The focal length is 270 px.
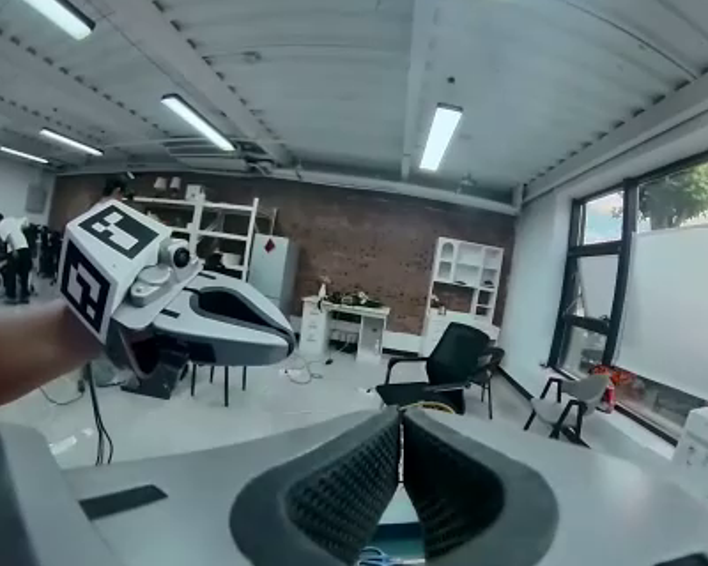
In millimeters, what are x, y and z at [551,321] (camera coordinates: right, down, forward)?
(2789, 568, 3175)

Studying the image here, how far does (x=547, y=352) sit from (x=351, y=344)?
3.230 meters

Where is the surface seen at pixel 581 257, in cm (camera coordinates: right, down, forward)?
(312.8, -35.2, 290.3)

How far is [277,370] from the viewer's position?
3473 mm

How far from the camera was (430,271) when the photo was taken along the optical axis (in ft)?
15.351

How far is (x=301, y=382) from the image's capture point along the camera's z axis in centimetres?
322.6

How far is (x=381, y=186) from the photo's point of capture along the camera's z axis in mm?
4327

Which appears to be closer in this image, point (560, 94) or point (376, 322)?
point (560, 94)

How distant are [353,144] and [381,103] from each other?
1262 mm

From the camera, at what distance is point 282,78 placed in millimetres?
2523

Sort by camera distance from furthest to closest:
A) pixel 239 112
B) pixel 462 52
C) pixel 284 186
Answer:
pixel 284 186 > pixel 239 112 > pixel 462 52

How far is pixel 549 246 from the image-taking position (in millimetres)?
3241

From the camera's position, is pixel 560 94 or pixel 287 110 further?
pixel 287 110

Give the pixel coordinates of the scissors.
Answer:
(383, 561)

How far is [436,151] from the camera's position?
275.0 cm

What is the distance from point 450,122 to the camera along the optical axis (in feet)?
6.938

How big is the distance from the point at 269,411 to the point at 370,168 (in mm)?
4216

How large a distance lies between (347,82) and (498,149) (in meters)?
2.133
